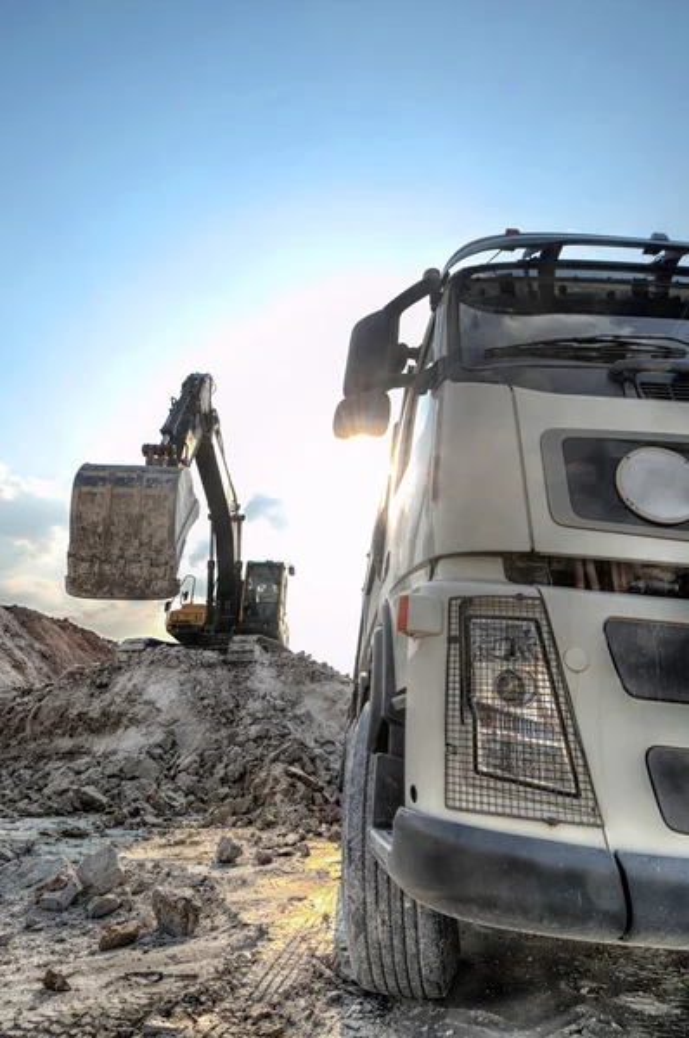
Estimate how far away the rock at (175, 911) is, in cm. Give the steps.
Edge pixels: (173, 891), (173, 939)
Real size: about 24.2 cm
Size in pixels = 939 - 891 = 48 px
Focal length: about 710 px
Distance = focal length * real size / size in pixels = 710 * 24.2 / 48 = 358.0 cm
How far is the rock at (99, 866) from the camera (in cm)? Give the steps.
Edge pixels: (93, 851), (106, 893)
Real size: about 26.5 cm
Size in pixels = sqrt((106 - 93)^2 + (893 - 851)^2) = 44 px
Distance = focal length * real size / size in pixels = 710 * 26.5 / 44 = 427.6 cm
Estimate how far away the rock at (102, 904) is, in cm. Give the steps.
Edge pixels: (86, 911), (122, 901)
Real size: about 20.2 cm
Size in pixels = sqrt((122 - 86)^2 + (911 - 901)^2) = 37 px
Distance = focal length * real size / size in pixels = 710 * 20.2 / 37 = 387.6 cm
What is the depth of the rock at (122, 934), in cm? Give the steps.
Edge pixels: (98, 942), (140, 930)
Real size: about 20.8 cm
Size in pixels = sqrt((140 - 98)^2 + (942 - 930)^2) = 44 px
Distance = focal length * real size / size in pixels = 710 * 20.8 / 44 = 335.6 cm
